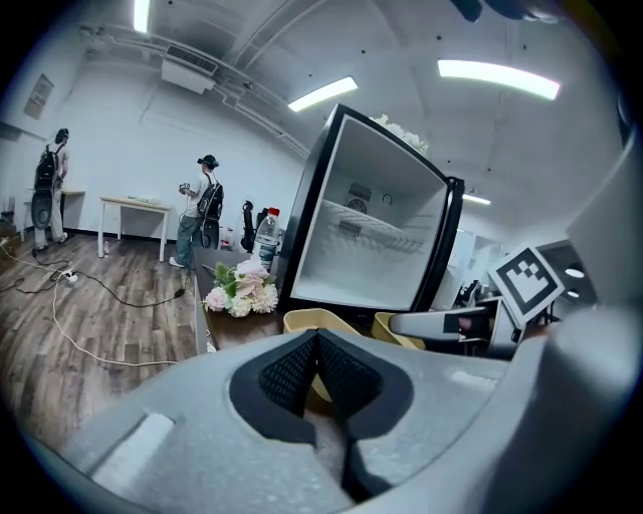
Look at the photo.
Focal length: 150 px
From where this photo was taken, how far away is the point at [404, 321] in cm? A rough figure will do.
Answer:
16 centimeters
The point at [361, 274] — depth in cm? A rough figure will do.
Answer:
60 centimeters
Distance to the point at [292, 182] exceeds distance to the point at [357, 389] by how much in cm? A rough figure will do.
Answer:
335 centimeters
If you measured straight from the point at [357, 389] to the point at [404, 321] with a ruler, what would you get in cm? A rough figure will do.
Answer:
12 centimeters
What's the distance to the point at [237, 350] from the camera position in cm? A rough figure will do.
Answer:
7 centimeters
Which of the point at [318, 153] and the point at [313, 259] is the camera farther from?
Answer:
The point at [313, 259]
